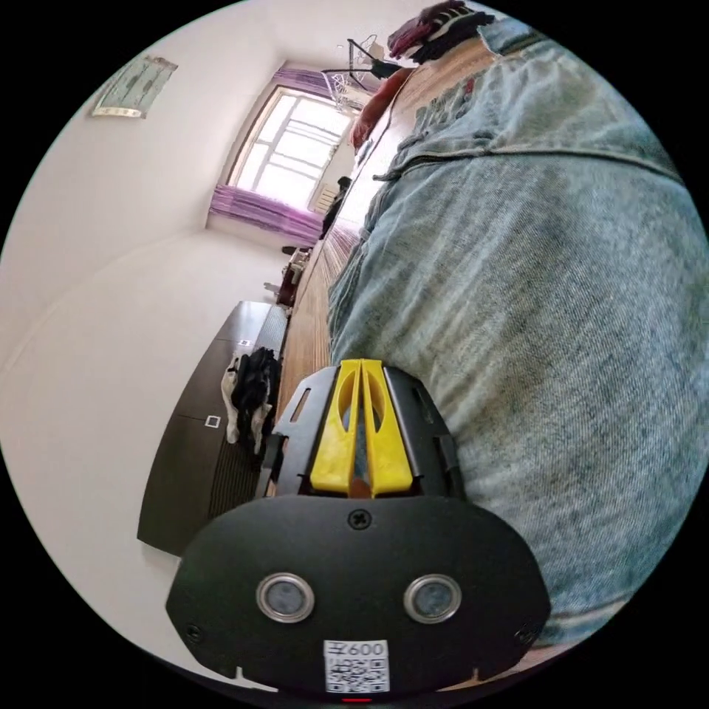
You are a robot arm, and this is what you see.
- Which of these two is further from the camera: the spot at pixel column 402, row 185, the spot at pixel column 445, row 272?
- the spot at pixel column 402, row 185
- For this image, determine the depth of the spot at pixel column 414, row 188. Round it.
- approximately 24 centimetres
- Need to know how much deeper the spot at pixel column 376, row 205 is than the spot at pixel column 417, row 196. Round it.
- approximately 15 centimetres
- Measure the spot at pixel column 445, row 272 to the spot at pixel column 462, row 289, straight line. Round it.
- approximately 3 centimetres
- Need depth of the spot at pixel column 532, row 271 from the camera. Round it.
- approximately 9 centimetres
- Please determine how far apart the spot at pixel column 414, row 188 and the spot at pixel column 532, row 271 are. Round it.
- approximately 26 centimetres
